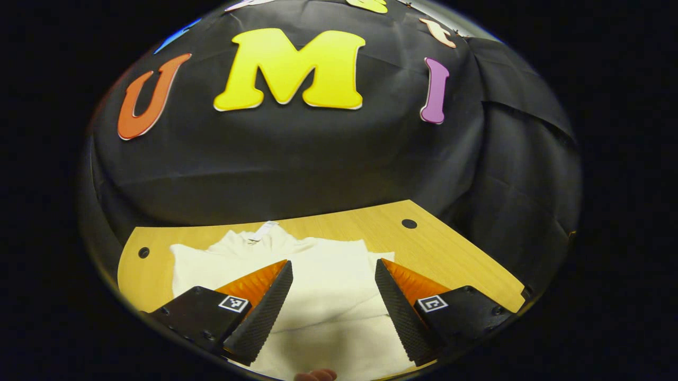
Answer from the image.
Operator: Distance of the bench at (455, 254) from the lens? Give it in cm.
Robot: 34.6 centimeters
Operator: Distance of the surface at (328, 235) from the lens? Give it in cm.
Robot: 43.3 centimeters
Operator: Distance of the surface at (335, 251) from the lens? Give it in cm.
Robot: 35.5 centimeters
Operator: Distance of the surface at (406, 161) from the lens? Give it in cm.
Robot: 49.8 centimeters
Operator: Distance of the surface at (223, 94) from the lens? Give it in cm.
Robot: 24.0 centimeters
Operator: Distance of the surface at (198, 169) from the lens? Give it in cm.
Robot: 30.4 centimeters
